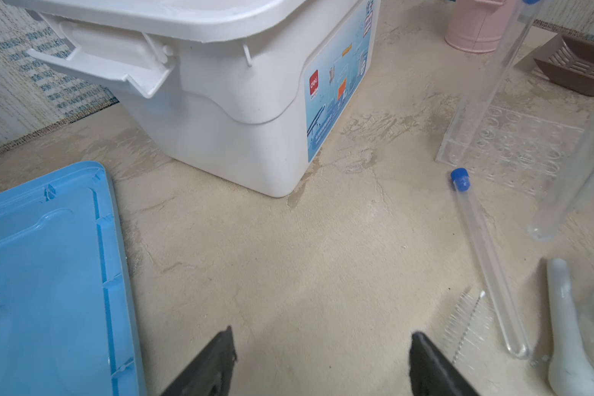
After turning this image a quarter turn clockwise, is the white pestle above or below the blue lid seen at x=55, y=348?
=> below
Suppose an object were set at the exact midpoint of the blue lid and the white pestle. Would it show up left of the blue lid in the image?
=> no
